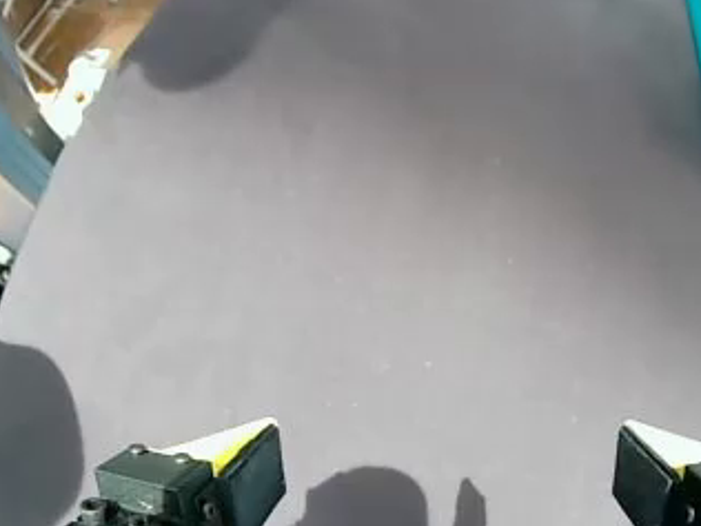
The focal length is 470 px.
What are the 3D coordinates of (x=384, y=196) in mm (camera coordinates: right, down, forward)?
(27, -53, 368)

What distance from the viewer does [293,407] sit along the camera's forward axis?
31.8 centimetres

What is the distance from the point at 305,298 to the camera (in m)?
0.343

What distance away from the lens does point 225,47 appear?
0.422 meters

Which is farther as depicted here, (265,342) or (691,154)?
(691,154)

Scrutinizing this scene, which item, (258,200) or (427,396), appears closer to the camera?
(427,396)

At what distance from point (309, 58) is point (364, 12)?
3.39 inches

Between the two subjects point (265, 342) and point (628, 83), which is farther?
point (628, 83)

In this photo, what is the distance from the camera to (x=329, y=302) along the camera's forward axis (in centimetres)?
34.1

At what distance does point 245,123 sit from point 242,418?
241 millimetres

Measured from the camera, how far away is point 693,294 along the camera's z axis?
0.337 meters

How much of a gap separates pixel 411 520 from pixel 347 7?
471 mm

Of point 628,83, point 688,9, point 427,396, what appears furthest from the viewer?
point 688,9

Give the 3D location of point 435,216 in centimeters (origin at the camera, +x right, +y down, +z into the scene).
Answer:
(6.7, -3.7, 36.2)

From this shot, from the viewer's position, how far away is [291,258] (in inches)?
13.87

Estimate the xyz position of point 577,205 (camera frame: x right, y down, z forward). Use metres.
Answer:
(0.194, -0.050, 0.365)

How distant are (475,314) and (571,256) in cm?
9.7

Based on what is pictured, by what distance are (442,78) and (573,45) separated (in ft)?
0.553

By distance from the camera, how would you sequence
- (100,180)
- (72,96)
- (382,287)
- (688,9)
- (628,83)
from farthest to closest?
(72,96)
(688,9)
(628,83)
(100,180)
(382,287)

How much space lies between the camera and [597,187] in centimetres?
37.0

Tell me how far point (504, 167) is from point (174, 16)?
0.389 metres

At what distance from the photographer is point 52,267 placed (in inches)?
13.83

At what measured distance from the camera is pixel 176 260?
0.353 metres
